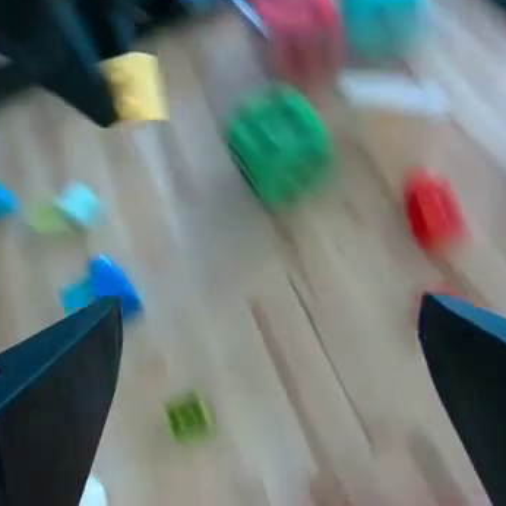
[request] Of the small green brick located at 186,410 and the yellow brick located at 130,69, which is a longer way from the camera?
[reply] That's the small green brick.
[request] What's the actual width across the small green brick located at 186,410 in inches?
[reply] I'd say 1.3 inches.
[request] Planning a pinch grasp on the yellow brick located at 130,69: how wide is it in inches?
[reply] Something like 0.9 inches.
